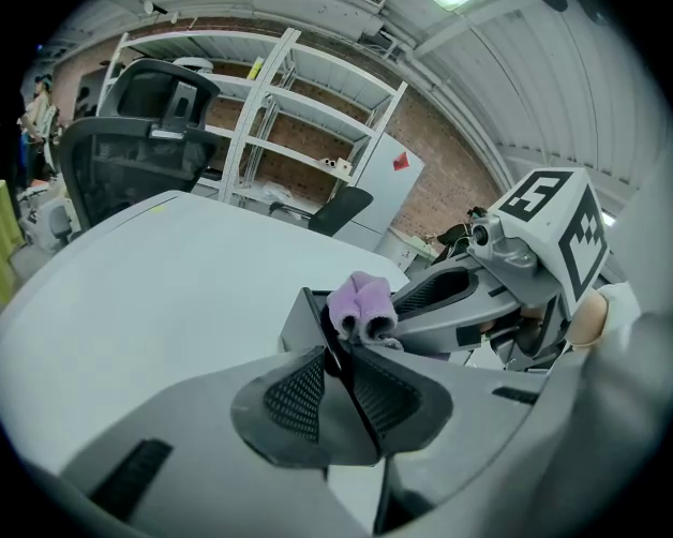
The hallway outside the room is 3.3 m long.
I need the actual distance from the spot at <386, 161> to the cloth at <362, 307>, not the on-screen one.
Straight line: 1.56 meters.
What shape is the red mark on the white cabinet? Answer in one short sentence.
It is a diamond shape.
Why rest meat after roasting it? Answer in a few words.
To keep it juicy
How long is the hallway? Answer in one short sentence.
The hallway is 3.3 m long.
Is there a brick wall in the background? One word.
Yes
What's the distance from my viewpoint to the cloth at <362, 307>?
0.10 meters.
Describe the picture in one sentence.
A gripper holds a fuzzy purple item beside a white table, with a second gripper-like device, black chairs and white shelves in a brick-walled room.
